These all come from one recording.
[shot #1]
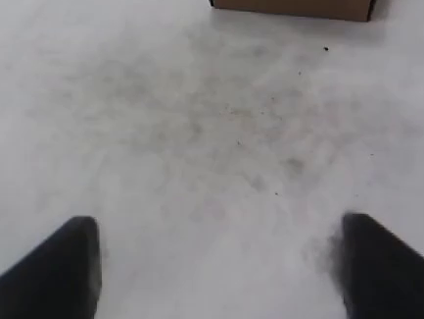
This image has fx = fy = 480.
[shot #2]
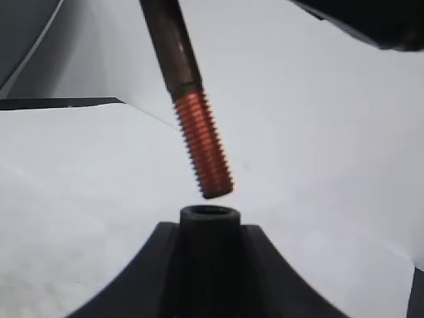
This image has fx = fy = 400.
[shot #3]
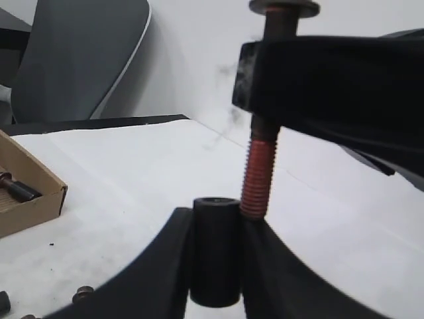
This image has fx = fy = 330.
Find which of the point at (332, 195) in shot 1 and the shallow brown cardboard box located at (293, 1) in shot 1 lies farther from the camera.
The shallow brown cardboard box located at (293, 1) in shot 1
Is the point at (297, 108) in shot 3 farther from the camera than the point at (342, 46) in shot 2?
No
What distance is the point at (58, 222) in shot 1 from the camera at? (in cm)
38.3cm
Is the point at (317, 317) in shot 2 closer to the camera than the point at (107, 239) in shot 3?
Yes
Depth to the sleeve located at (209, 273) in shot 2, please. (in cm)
10.8cm
